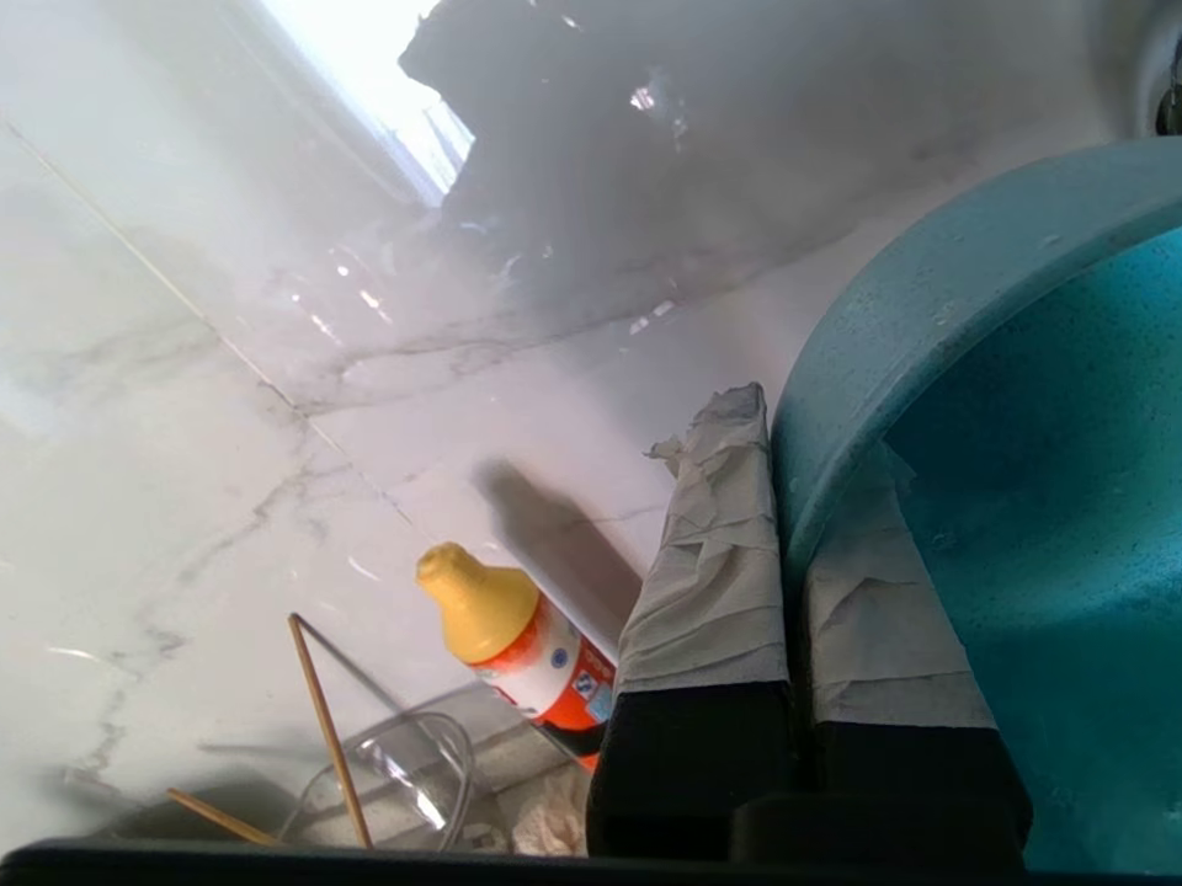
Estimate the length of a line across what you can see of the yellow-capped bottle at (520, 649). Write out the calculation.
True size ≈ 4.9 cm
Edges: (487, 683), (559, 611)
Apparent size = √((559 - 487)² + (683 - 611)²) = 102 px
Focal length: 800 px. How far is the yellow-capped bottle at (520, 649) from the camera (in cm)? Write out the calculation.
Depth = focal length · true size / apparent size = 800 · 4.9 / 102 = 38.4 cm
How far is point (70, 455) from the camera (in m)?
0.410
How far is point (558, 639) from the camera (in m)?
0.409
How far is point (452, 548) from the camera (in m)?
0.385
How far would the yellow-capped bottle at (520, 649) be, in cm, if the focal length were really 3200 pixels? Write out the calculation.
Depth = focal length · true size / apparent size = 3200 · 4.9 / 102 = 153.7 cm
